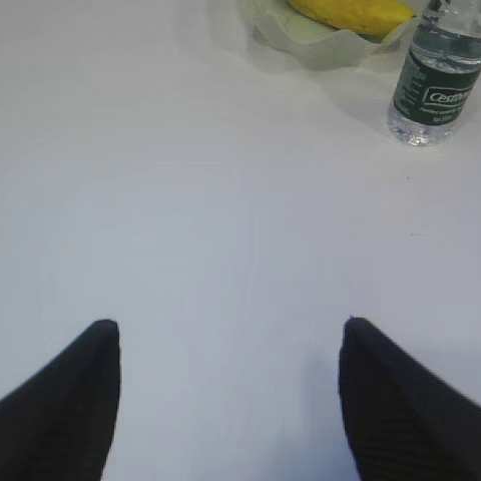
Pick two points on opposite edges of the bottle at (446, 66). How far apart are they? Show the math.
Actual size ≈ 5.8 cm
Endpoints: (408, 51), (476, 79)
Size in the image = √((476 − 408)² + (79 − 51)²) = 74 px
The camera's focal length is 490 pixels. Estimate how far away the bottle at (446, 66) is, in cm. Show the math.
Depth = focal length × actual size / size in the image = 490 × 5.8 / 74 = 38.4 cm
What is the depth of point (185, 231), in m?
0.410
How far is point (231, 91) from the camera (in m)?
0.512
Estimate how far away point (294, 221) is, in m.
0.412
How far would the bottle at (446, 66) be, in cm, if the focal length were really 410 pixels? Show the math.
Depth = focal length × actual size / size in the image = 410 × 5.8 / 74 = 32.1 cm
